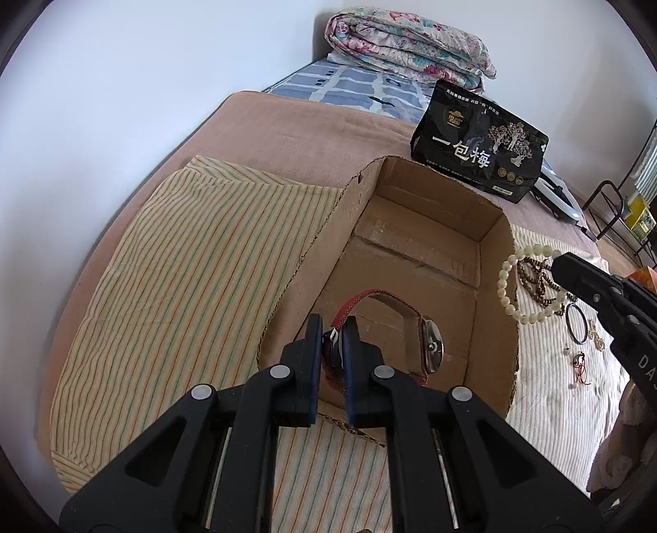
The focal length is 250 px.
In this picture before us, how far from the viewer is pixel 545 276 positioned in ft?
0.888

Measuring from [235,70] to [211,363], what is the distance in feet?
1.854

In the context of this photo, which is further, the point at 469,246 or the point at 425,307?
the point at 469,246

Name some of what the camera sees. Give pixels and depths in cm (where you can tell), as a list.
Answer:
- bracelet (509, 287)
- open cardboard box (415, 250): 26.2 cm
- wristwatch (429, 349): 11.5 cm

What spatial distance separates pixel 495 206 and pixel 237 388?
0.976 ft

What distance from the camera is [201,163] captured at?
0.998ft

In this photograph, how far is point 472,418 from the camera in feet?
0.170

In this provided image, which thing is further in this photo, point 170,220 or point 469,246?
point 469,246

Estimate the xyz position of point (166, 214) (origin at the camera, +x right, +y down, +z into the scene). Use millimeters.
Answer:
(-192, -53, 250)

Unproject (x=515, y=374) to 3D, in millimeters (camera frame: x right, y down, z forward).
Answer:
(135, 84, 133)

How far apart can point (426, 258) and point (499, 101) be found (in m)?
1.653

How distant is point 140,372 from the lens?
0.515ft

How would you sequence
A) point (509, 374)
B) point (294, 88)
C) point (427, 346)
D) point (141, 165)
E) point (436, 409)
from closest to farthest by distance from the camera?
point (436, 409) → point (427, 346) → point (509, 374) → point (141, 165) → point (294, 88)

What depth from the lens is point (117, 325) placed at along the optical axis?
17.4cm

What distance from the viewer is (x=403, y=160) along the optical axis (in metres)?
0.263

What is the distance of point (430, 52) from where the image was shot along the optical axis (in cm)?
71.5

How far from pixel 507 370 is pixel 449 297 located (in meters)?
0.103

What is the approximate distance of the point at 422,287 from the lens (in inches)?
9.33
